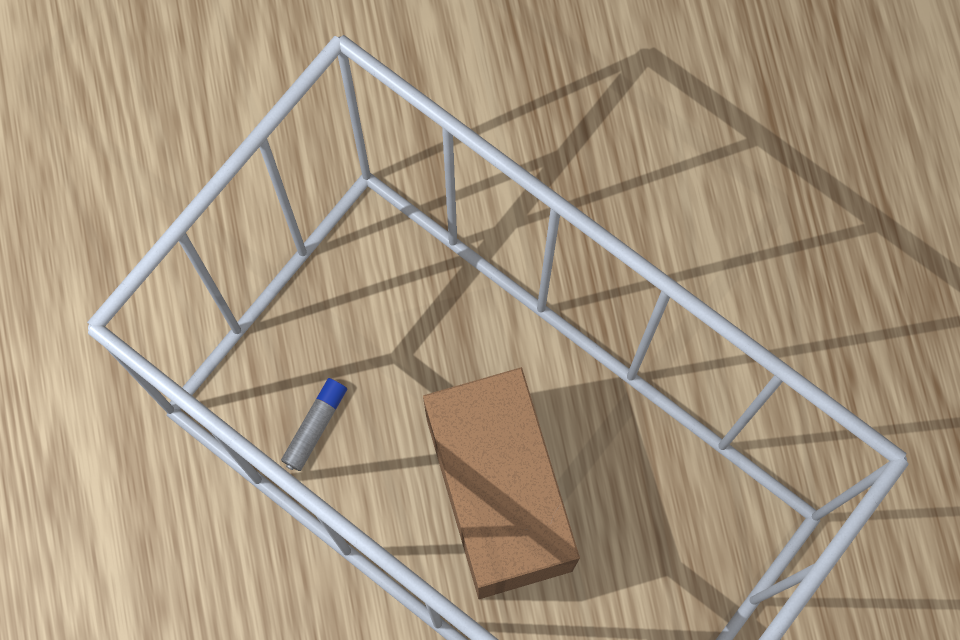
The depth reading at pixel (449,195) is 740 mm.
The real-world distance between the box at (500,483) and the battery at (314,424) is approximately 105 mm.
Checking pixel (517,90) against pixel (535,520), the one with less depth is pixel (535,520).
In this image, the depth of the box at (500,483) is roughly 732 mm.
